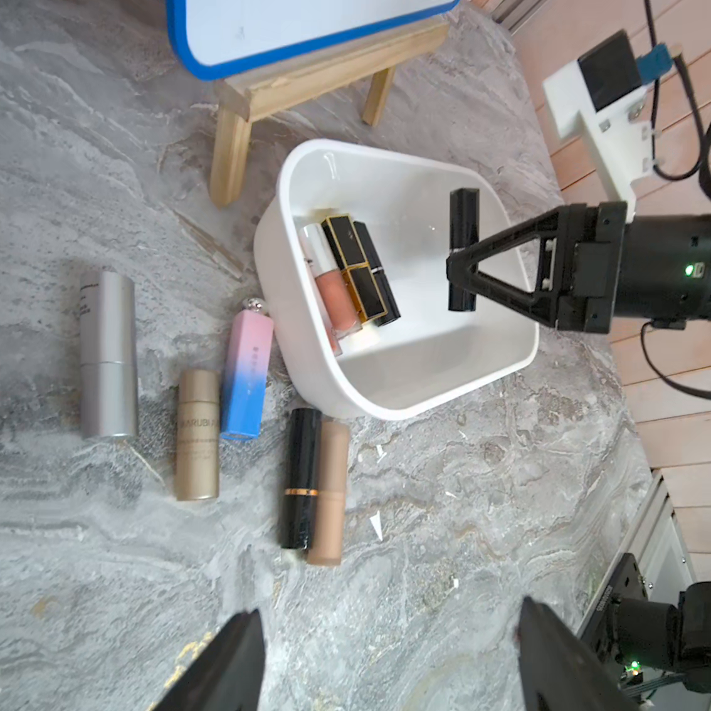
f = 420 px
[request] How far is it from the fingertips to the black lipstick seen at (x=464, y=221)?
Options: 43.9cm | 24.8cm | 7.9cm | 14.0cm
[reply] 24.8cm
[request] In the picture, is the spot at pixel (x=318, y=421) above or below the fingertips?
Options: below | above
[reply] above
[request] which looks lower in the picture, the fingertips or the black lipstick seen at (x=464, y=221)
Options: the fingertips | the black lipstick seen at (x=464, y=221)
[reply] the fingertips
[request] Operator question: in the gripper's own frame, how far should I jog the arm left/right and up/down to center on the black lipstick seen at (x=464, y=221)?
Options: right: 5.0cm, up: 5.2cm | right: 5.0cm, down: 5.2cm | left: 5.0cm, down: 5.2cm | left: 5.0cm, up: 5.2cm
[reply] right: 5.0cm, up: 5.2cm
